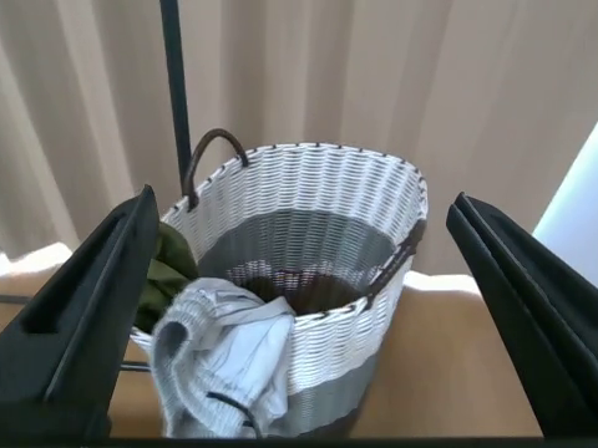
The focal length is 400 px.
If you stretched a string from the point at column 74, row 77 straight to the point at column 314, row 390, how long would it be?
A: 70.4 cm
B: 138.0 cm
A
Pick the nearer of the point at column 412, row 121 and the point at column 51, row 46.
A: the point at column 412, row 121
B: the point at column 51, row 46
B
Say whether the point at column 74, row 77 sits closer to the lens than the point at column 314, row 390 does.
A: Yes
B: No
B
What's the 3D distance the point at column 185, row 111 to the point at column 51, row 46?
A: 14.3 cm
B: 144.9 cm
C: 67.0 cm
D: 31.0 cm
D
How far back from the lens is the point at column 185, row 111?
A: 61.8 cm
B: 163.0 cm
C: 264.9 cm
D: 100.3 cm
A
Is the point at column 212, row 249 at less than 30 cm from the camera?
A: No
B: Yes
A
